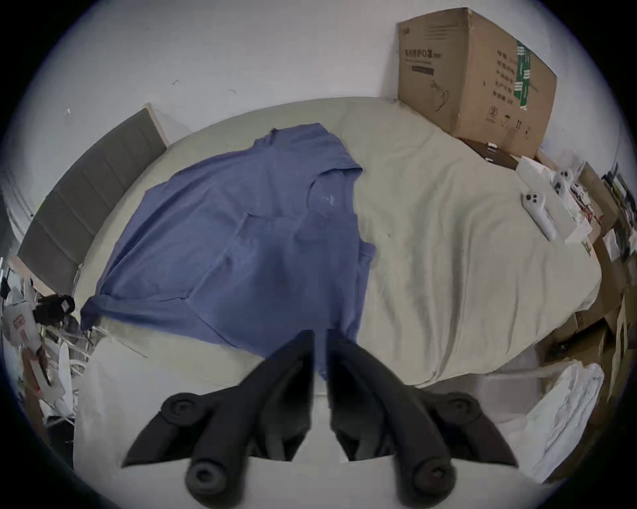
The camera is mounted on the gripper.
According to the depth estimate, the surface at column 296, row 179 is 0.331 m from the camera.
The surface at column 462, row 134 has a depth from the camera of 0.424 m.
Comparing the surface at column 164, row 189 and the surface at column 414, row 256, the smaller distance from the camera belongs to the surface at column 414, row 256.
